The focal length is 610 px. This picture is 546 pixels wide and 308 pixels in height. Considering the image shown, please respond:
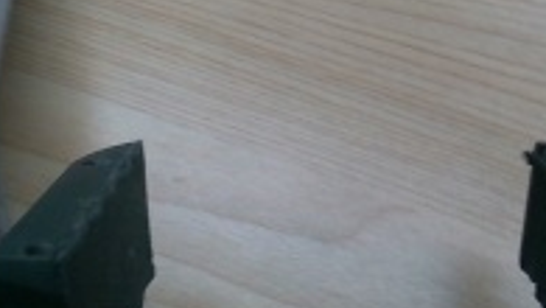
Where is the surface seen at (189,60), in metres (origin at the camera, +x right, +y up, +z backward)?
(-0.021, 0.024, -0.155)

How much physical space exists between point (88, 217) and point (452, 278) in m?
0.080

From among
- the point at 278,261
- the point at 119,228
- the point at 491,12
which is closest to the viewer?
the point at 119,228

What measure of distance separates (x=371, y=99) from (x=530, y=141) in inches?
1.47

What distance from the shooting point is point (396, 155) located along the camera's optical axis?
13.8 centimetres

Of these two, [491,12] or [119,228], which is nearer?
[119,228]

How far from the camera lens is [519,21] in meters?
0.149

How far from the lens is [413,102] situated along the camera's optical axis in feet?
0.469

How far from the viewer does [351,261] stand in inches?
5.06

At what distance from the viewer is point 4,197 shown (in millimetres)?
140

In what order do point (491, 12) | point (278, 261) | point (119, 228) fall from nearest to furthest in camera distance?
point (119, 228) → point (278, 261) → point (491, 12)

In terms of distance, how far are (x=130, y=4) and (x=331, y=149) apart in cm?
7.0

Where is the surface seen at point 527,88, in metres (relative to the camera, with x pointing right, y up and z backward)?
(0.060, 0.016, -0.141)

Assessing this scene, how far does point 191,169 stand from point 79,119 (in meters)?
0.033

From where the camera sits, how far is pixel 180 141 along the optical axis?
0.145m

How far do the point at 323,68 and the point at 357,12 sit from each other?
1.9 cm

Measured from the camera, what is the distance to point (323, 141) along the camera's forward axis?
141 mm

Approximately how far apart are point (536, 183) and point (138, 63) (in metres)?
0.103

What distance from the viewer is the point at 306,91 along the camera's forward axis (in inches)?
5.81

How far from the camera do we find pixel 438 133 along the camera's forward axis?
139 millimetres

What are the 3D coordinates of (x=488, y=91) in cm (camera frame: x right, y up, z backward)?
(5.1, 1.5, -14.2)

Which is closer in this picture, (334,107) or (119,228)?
(119,228)
